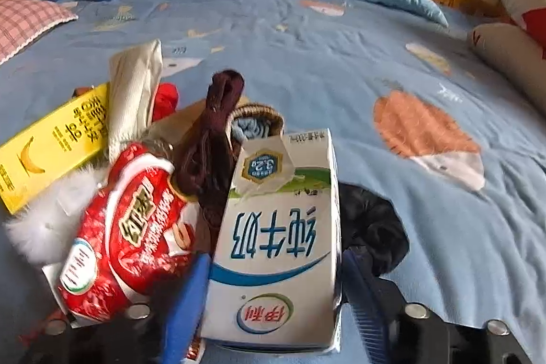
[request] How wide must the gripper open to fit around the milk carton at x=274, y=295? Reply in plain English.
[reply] Maybe 2.0 inches.
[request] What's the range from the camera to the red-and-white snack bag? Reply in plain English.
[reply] It's roughly 4.8 inches from the lens.
